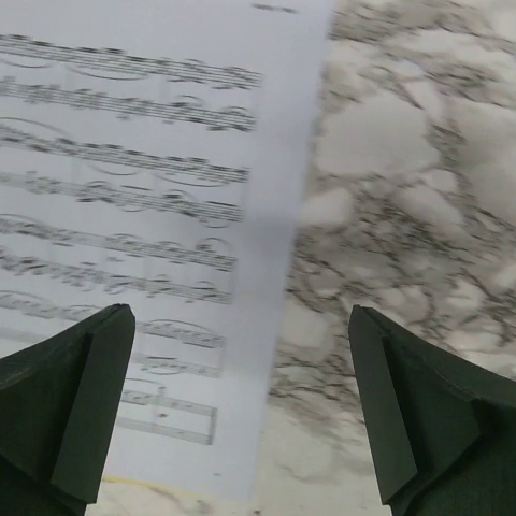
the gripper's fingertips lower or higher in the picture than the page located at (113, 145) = lower
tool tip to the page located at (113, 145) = 12.5 centimetres
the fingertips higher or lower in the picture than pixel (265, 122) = lower
